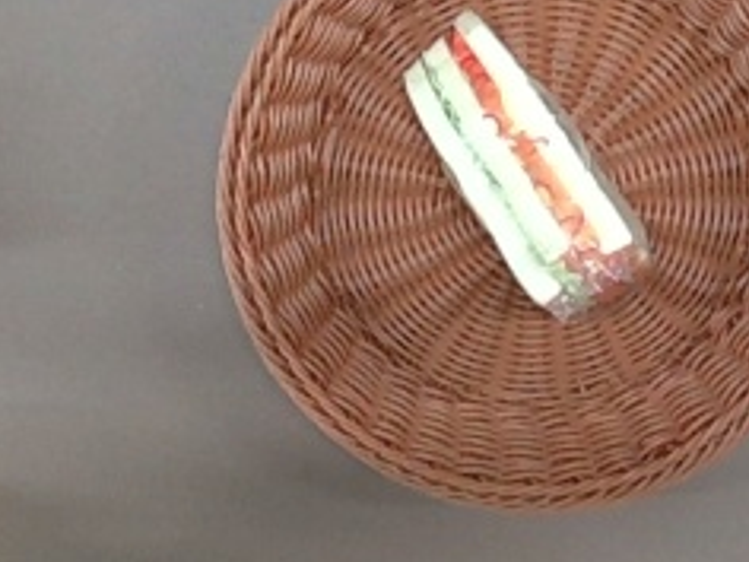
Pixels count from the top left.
<question>When carrying the basket near [341, 281] past obstacles, does the arm need less clearance than with the sandwich?</question>
<answer>no</answer>
<question>If something struck the sandwich on its left as seen in the photo, would the sandwich move toward the edge or the middle of the frame?</question>
<answer>the edge</answer>
<question>Which would be harder to squeeze onto a nearly full shelf, the basket near [341, 281] or the sandwich?</question>
<answer>the basket</answer>
